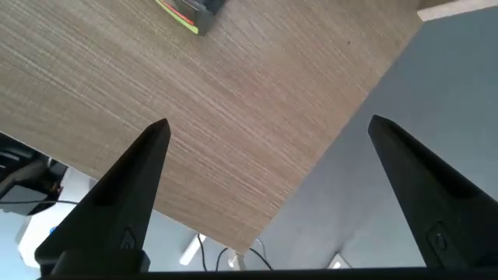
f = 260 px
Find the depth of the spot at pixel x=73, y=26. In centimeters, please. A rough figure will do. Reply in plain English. The spot at pixel x=73, y=26 lies at roughly 21 centimeters from the camera.
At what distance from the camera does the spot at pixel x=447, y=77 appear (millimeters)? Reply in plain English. Looking through the camera, the spot at pixel x=447, y=77 is about 1154 millimeters away.
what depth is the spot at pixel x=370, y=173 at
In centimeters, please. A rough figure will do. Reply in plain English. The distance between the lens and the spot at pixel x=370, y=173 is 123 centimeters.
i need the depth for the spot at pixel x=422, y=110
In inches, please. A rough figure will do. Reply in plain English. Relative to the camera, the spot at pixel x=422, y=110 sits at a depth of 46 inches.
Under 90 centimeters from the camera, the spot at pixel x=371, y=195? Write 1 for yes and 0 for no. 0
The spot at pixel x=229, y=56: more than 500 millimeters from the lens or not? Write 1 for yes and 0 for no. 0
